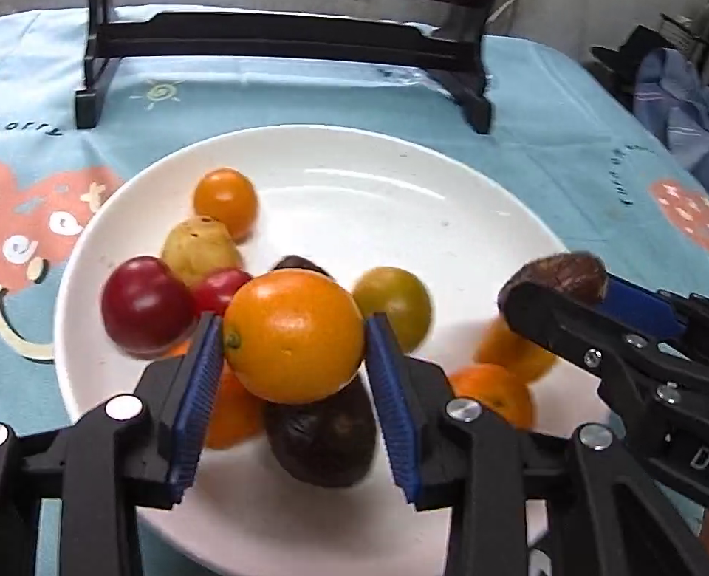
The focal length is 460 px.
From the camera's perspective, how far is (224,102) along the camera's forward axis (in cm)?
32.3

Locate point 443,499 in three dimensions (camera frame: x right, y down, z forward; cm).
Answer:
(1.7, 3.9, 7.5)

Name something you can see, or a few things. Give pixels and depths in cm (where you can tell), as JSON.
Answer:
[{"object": "green tomato", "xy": [394, 306]}, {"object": "white plate", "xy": [440, 197], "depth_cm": 28.0}]

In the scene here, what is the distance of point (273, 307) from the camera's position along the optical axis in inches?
4.54

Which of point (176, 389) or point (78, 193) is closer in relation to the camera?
point (176, 389)

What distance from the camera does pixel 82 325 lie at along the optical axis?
0.16m

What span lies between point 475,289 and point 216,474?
0.17 m

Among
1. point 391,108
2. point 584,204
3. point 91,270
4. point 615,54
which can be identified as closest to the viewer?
point 91,270

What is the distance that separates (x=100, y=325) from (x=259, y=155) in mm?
139

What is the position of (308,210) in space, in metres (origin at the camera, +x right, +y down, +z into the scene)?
(-0.027, -0.045, 0.260)

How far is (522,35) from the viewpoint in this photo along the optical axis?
1.01 m

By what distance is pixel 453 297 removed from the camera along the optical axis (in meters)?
0.24

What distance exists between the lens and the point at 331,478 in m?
0.15

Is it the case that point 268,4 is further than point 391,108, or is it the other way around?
point 268,4

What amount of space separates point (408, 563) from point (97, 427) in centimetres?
11.7

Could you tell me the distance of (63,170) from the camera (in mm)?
233

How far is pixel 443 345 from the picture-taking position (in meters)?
0.22

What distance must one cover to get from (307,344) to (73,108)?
0.30m
